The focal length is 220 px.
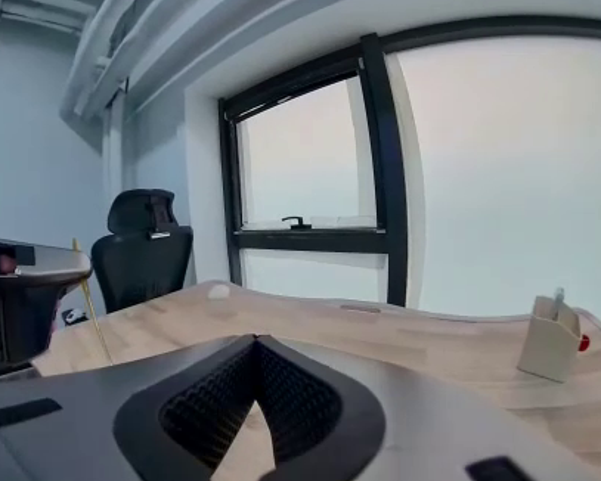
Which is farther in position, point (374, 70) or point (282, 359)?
point (374, 70)

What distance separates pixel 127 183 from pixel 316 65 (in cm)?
146.5

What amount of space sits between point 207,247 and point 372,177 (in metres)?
0.865

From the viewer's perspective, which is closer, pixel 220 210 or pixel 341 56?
pixel 341 56

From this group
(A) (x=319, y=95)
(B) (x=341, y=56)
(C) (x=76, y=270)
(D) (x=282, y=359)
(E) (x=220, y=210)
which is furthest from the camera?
(E) (x=220, y=210)

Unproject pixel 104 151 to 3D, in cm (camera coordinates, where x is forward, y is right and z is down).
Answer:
(108.4, -131.2, -59.4)

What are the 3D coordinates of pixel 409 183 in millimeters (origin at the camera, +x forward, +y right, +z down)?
(833, 431, -214)

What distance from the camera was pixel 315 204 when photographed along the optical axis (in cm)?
106.0

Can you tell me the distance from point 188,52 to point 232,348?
1.418 meters

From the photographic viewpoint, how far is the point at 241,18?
2.307 ft

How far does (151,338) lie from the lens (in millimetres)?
460

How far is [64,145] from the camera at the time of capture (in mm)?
965

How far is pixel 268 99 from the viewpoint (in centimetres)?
101.0

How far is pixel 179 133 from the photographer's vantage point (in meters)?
0.978

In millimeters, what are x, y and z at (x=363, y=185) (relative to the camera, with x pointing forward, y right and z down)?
(947, 278, -235)

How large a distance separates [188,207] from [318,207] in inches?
25.01

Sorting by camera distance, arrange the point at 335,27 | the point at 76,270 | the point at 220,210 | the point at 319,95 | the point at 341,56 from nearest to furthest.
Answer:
the point at 76,270
the point at 335,27
the point at 341,56
the point at 319,95
the point at 220,210

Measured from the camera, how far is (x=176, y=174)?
3.348 ft

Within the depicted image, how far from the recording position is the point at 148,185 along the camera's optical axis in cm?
118.9

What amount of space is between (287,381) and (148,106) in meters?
1.737

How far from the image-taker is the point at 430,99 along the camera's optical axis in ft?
2.489

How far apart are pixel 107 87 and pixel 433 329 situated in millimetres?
1890

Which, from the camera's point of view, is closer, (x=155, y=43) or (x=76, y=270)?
(x=76, y=270)
